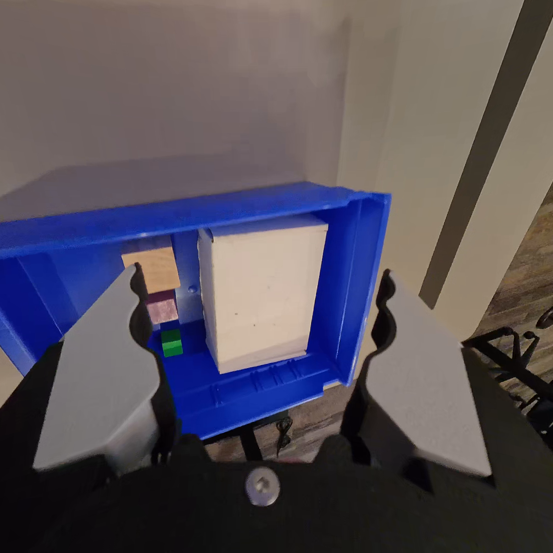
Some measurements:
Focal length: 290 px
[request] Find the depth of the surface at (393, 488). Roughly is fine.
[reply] Maybe 5 centimetres.
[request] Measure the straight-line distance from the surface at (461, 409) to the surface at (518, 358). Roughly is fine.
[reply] Around 296 centimetres.
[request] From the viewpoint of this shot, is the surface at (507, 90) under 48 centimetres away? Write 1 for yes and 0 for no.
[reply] 1
